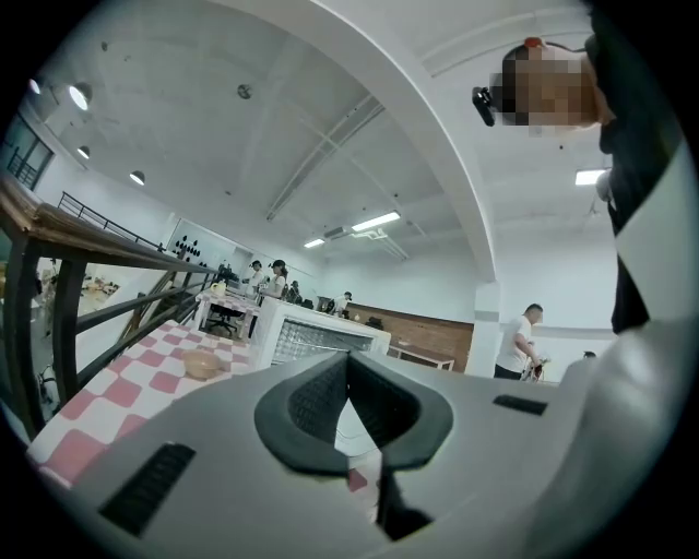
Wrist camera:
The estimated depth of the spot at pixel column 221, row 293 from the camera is 178 centimetres.
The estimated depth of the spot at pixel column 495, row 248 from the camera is 247 centimetres.
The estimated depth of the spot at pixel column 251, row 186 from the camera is 399 centimetres.
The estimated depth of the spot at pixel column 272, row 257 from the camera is 576 centimetres.
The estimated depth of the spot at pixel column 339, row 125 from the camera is 184 centimetres.
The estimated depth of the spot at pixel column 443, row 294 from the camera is 313 centimetres.
